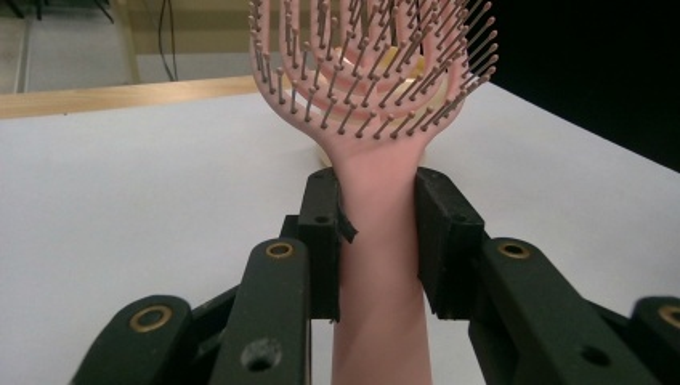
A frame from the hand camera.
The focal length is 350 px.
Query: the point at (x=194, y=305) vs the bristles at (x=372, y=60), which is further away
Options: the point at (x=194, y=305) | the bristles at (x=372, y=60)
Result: the point at (x=194, y=305)
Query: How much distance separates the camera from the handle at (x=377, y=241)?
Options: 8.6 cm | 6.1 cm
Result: 8.6 cm
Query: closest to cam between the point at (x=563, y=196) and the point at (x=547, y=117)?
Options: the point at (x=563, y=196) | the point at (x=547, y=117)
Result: the point at (x=563, y=196)
